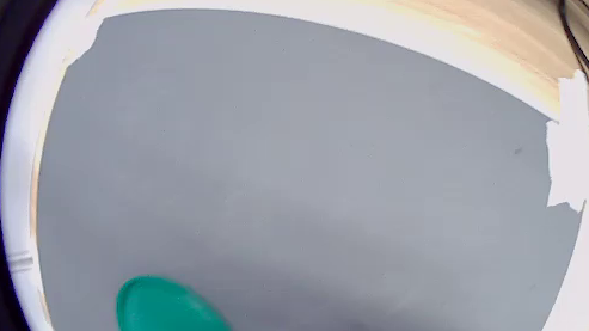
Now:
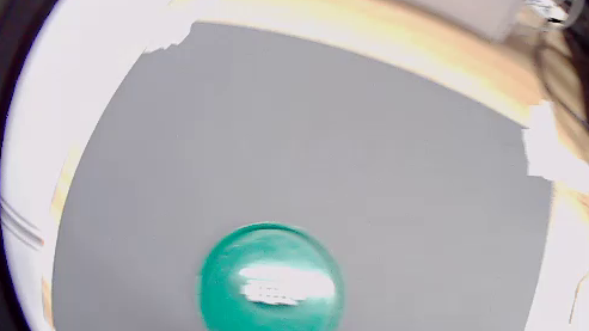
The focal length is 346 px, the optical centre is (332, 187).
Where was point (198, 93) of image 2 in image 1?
[92, 119]
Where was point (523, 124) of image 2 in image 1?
[548, 115]
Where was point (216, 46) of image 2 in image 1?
[110, 50]
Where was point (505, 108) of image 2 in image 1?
[514, 85]
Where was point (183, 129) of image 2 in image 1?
[83, 166]
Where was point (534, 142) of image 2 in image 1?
[556, 146]
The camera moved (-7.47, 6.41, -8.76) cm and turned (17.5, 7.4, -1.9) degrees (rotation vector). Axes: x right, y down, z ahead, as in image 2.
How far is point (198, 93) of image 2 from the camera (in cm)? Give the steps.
Match in image 1: (92, 119)
Lens distortion: too large to triangulate
Depth by eye ≈ 22.5 cm
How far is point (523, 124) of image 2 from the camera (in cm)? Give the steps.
Match in image 1: (548, 115)
Lens distortion: too large to triangulate
Depth by eye ≈ 24.0 cm
